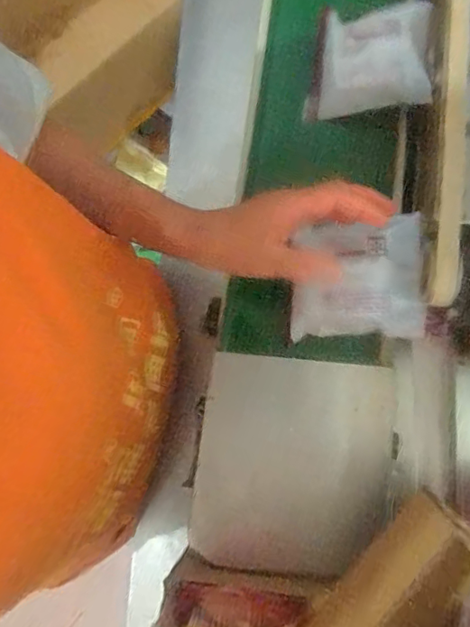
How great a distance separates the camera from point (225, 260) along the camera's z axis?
346 millimetres

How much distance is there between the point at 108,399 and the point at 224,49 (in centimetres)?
49.2

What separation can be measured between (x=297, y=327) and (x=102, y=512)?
206mm

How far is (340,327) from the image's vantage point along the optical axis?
0.410 meters

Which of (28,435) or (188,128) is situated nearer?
(28,435)

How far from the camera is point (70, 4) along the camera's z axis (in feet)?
3.309

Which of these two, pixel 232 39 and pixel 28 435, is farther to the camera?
pixel 232 39

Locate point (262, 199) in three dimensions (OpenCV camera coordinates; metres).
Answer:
(0.020, -0.079, 0.344)

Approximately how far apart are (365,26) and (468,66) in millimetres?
110

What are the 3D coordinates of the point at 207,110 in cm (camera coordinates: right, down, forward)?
(-3.7, -28.1, 68.5)

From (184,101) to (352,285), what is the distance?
1.393ft

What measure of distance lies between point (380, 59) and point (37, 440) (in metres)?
0.389

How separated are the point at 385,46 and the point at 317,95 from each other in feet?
0.246

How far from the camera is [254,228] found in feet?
1.121

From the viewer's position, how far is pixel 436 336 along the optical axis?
38.2cm

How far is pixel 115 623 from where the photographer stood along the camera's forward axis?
23.00 inches

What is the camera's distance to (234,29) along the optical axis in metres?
0.653

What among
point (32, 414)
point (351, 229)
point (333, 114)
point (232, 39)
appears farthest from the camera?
point (232, 39)

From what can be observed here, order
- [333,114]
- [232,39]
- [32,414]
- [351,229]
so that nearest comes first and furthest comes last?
[32,414], [351,229], [333,114], [232,39]

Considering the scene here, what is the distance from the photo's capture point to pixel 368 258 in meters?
0.396

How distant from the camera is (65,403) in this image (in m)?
0.328

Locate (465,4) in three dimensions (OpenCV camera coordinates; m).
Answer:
(0.189, -0.255, 0.369)

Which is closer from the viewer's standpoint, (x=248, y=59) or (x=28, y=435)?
(x=28, y=435)
